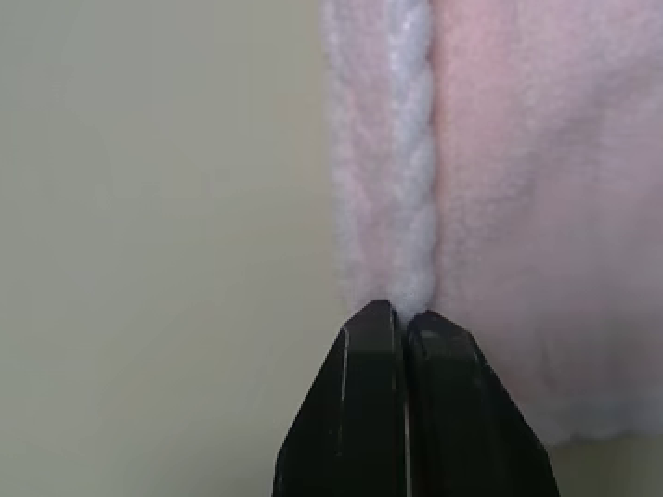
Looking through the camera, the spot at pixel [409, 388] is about 0.107 m away.
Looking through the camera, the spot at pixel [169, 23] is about 0.138 m away.
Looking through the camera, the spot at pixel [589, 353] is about 0.132 m away.
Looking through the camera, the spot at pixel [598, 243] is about 0.131 m away.
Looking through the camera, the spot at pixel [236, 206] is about 0.141 m away.
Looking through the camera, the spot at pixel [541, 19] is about 0.128 m away.
